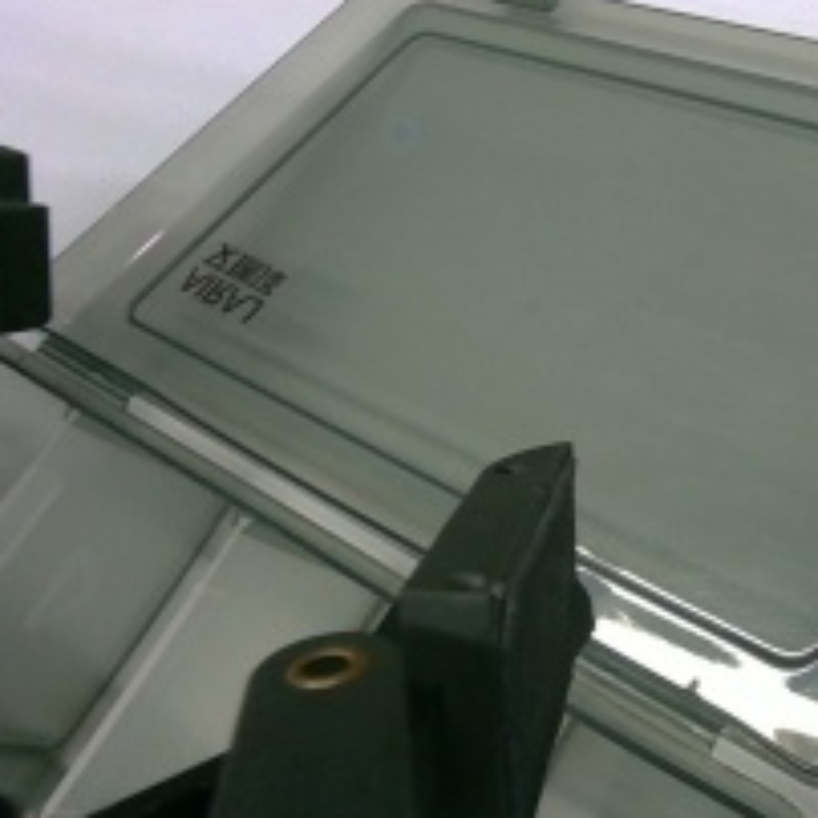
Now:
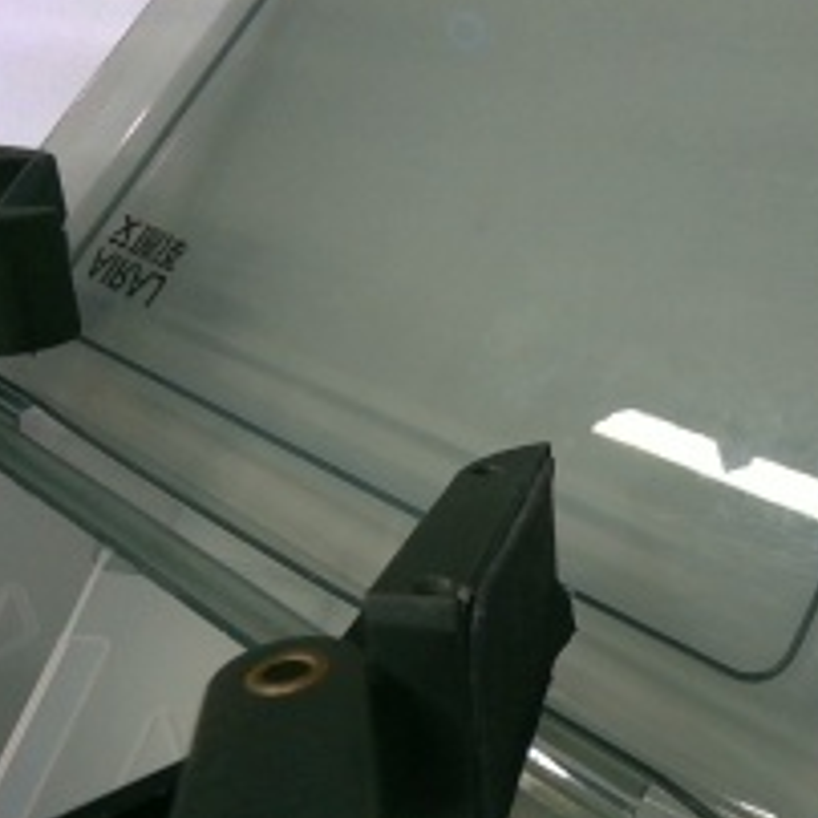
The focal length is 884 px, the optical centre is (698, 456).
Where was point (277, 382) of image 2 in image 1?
[343, 403]
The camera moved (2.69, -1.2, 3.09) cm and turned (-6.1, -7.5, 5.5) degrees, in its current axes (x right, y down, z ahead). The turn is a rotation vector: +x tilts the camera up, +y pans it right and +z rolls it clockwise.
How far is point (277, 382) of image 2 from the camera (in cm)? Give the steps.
Same point in image 1: (343, 403)
Lens distortion: small
Corrected for the turn = (343, 403) rotated by (6.1, 7.5, -5.5) degrees = (461, 340)
Disparity in x = 461 − 277 = 184 px
Pixels from centre = 461 − 698 = -237 px
Depth = (focal length × move right − pixels from centre × move ahead) / disparity = (884 × 2.69 − (-237) × 3.09) / 184 = (2377.96 − (-732.33)) / 184 = 3110.29 / 184 = 16.9 cm
